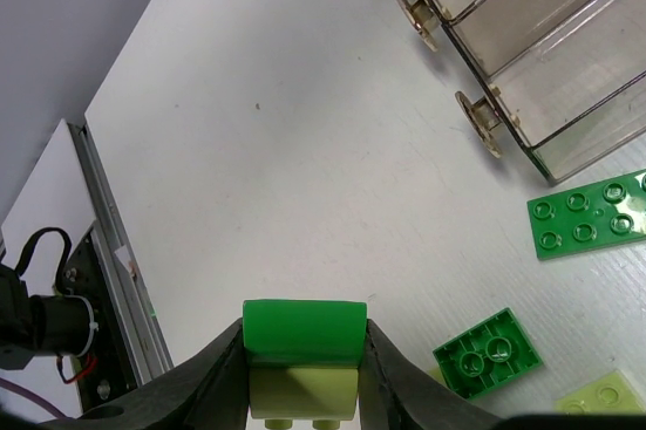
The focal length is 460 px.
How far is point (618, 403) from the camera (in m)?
0.210
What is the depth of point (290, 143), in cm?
36.3
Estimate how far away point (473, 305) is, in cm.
26.3
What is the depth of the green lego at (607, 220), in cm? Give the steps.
Real size ≈ 3.2 cm
Edge pixels: (600, 182), (612, 244)
Size in the image = √((612 − 600)² + (244 − 182)²) = 63 px
Depth = focal length × real size / size in the image = 460 × 3.2 / 63 = 23.4 cm
